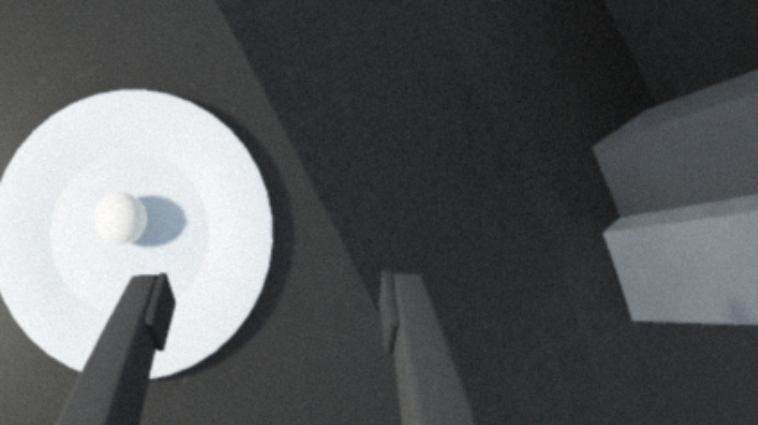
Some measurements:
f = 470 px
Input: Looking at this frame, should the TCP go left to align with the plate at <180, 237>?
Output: yes
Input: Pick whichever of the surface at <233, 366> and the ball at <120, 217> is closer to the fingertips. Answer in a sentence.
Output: Considering the surface at <233, 366> and the ball at <120, 217>, the one nearest the gripper tips turns out to be the ball at <120, 217>.
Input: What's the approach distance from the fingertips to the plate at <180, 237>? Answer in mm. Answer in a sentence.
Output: In the pointing direction, the distance still to close between the jaws and the plate at <180, 237> is 205 mm.
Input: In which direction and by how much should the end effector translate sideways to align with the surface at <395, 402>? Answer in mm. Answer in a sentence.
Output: To be in line with the surface at <395, 402>, the fingertips should slide 78 mm to the right.
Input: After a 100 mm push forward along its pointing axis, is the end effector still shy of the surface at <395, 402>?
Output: yes
